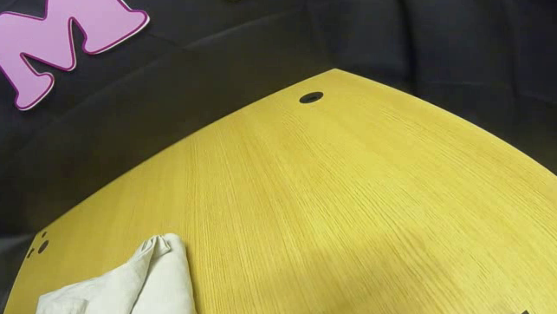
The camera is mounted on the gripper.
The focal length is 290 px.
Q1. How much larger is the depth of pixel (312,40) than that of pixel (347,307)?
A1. 48.5cm.

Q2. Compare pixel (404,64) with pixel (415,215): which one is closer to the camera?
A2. Pixel (415,215).

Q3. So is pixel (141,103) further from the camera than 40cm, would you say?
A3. Yes.

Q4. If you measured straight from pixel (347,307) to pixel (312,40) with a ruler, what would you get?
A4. 69.9cm.

